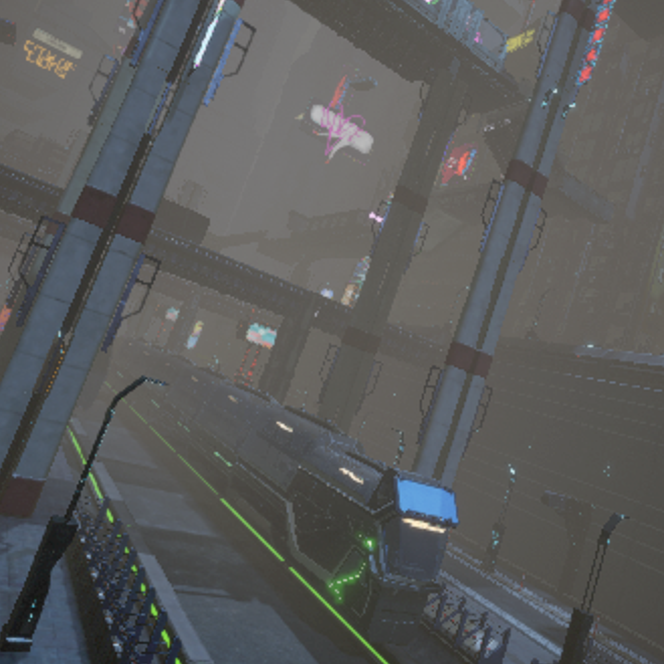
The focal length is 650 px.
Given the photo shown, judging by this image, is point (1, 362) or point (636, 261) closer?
point (1, 362)

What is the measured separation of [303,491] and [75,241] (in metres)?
12.0

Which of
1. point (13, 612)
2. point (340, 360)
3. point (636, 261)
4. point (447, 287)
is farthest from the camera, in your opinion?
point (447, 287)

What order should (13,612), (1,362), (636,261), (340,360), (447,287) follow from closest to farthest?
(13,612) < (1,362) < (340,360) < (636,261) < (447,287)

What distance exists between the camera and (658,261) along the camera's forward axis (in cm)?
4901

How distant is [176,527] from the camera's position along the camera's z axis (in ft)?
97.0

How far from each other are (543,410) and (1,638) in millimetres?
32468

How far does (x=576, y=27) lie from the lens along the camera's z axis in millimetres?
29525

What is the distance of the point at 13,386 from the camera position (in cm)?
2130

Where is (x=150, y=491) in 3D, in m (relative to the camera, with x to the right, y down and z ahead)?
(-8.66, 7.88, 34.61)

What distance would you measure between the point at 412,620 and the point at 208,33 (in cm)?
2022

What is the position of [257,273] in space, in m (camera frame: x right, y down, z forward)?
(-4.57, -3.99, 44.40)

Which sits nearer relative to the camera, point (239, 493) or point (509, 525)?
point (239, 493)

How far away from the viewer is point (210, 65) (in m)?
22.8

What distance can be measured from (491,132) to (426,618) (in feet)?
114

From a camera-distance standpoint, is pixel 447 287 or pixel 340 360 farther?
pixel 447 287

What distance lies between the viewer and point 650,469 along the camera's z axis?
1258 inches

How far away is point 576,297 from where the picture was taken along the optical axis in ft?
176

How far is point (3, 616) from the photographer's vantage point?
1526 cm

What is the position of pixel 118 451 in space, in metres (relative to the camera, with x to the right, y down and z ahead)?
(-12.47, 7.12, 42.33)

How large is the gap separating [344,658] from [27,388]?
12699 mm

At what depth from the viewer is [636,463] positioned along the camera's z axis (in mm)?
32803

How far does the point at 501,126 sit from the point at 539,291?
1888 centimetres
